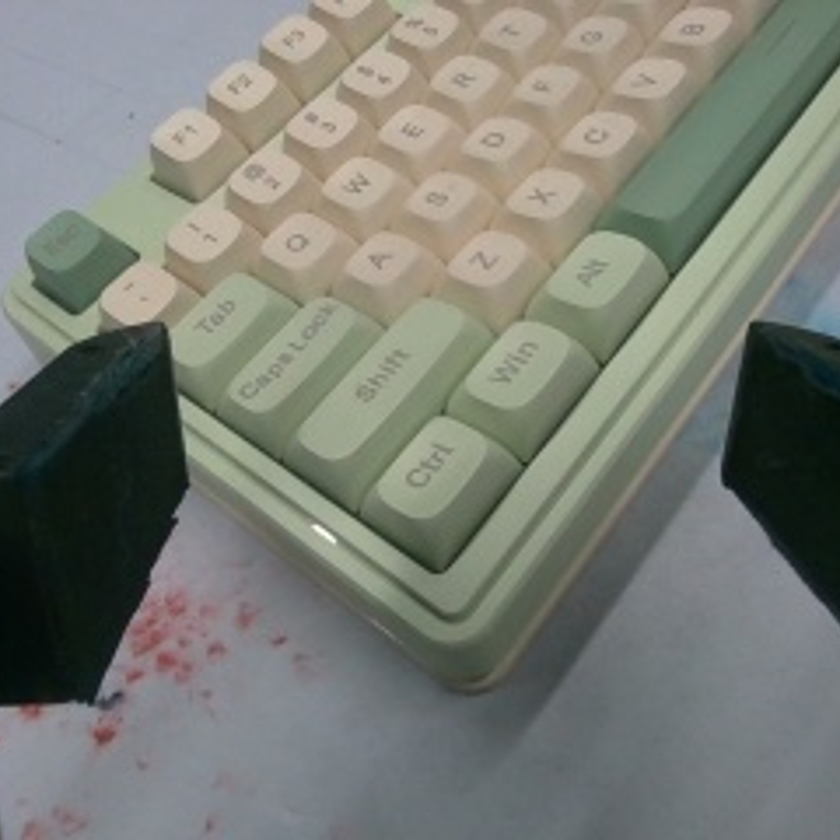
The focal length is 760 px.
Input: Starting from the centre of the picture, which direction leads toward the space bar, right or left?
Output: Right
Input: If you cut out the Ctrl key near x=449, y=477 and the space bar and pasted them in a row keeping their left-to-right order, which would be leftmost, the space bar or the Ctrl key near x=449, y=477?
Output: The Ctrl key
